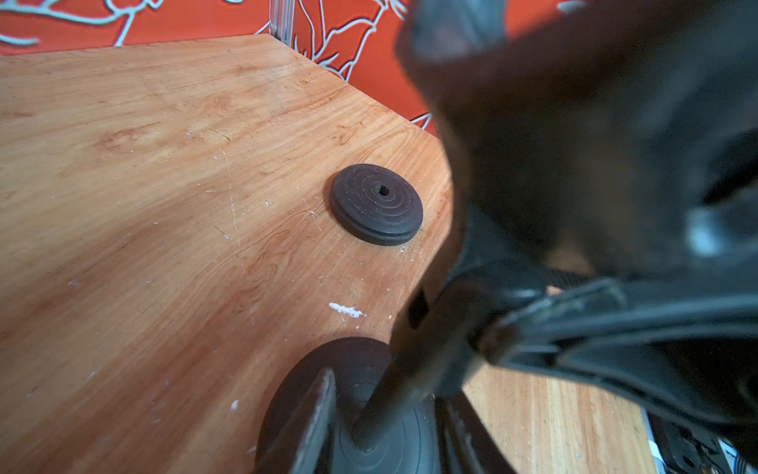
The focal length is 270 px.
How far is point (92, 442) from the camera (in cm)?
13.1
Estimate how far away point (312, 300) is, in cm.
21.6
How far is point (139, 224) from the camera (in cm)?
20.5
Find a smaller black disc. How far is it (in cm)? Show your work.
Location: (375, 201)
Endpoints: (331, 186), (421, 223)
Apparent size = √((421 - 331)² + (223 - 186)²) = 97 px
Actual size ≈ 10.6 cm
Depth = focal length × actual size / apparent size = 270 × 10.6 / 97 = 29.5 cm
